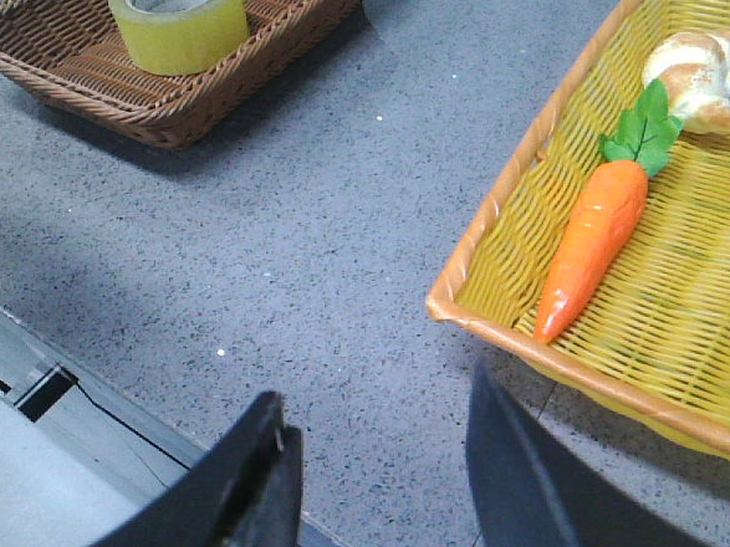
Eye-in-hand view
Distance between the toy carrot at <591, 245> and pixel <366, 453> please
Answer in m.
Just about 0.174 meters.

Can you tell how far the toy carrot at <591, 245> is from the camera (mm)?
Somewhere near 356 millimeters.

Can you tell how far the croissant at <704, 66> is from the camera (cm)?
Roughly 41.9 centimeters from the viewpoint.

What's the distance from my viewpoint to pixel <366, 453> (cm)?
Approximately 32.5 centimeters.

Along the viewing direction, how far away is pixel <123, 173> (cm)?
Estimated at 47.8 centimeters.

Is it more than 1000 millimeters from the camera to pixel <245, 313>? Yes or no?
no

